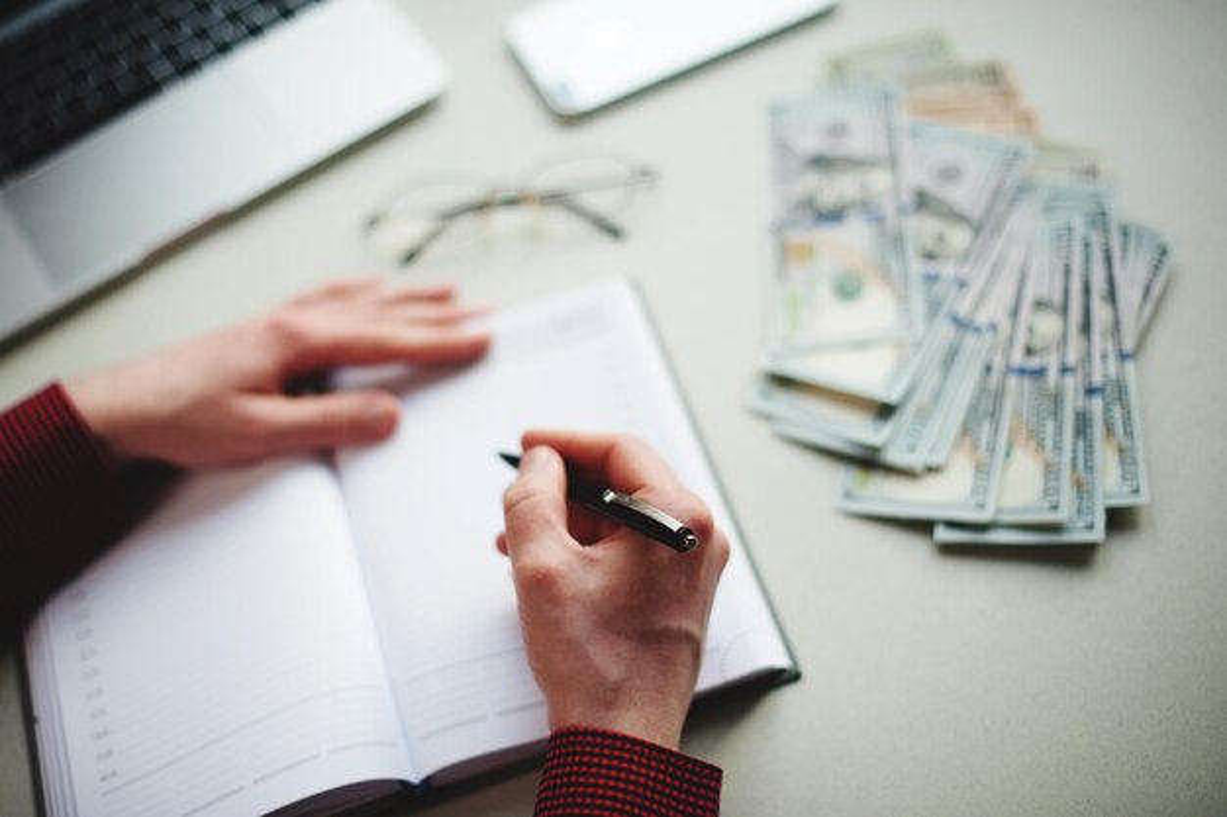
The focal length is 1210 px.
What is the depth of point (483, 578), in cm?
47.8
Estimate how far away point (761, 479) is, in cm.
50.9
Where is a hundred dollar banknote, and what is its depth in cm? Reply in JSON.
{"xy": [1082, 453], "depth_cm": 49.2}
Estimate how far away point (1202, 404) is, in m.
0.501
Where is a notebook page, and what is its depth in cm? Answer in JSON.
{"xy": [461, 516], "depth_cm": 49.7}
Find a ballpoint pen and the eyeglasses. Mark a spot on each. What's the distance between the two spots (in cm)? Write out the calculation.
Ballpoint pen: at (624, 510), depth ~ 42.4 cm
Eyeglasses: at (536, 196), depth ~ 59.9 cm
Offset across the image ~ 14.7 cm
Depth offset = 59.9 - 42.4 = 17.5 cm
Straight-line distance = sqrt(offset across the image**2 + depth offset**2) = sqrt(14.7**2 + 17.5**2) = 22.9 cm
